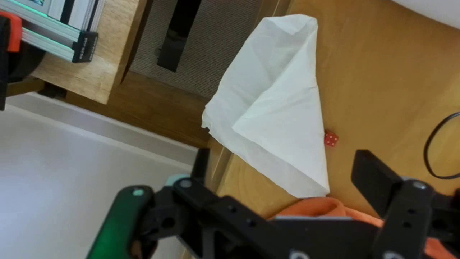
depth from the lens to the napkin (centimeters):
31.6
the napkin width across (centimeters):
14.4
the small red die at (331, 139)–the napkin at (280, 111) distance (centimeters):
7.9
